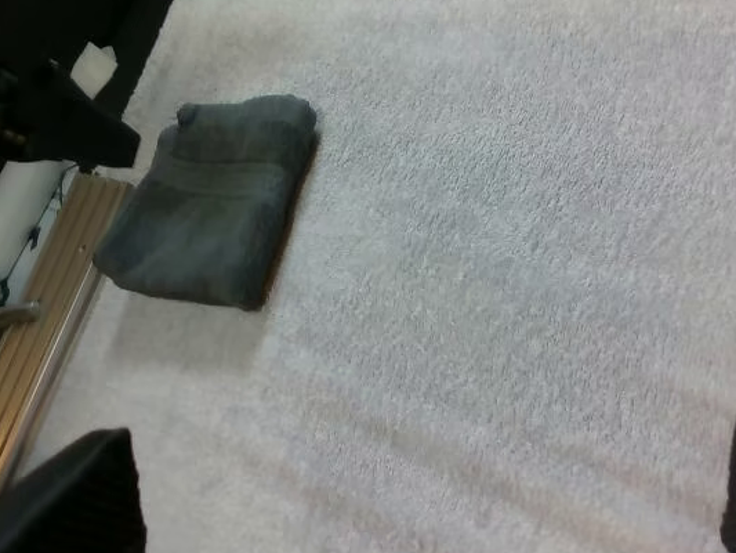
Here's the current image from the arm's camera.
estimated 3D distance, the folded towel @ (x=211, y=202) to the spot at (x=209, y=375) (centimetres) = 12
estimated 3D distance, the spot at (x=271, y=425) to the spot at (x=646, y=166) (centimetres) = 26
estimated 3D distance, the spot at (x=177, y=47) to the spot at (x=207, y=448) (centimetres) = 36
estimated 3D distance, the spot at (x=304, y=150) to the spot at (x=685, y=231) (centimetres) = 26
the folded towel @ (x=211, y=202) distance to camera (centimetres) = 58
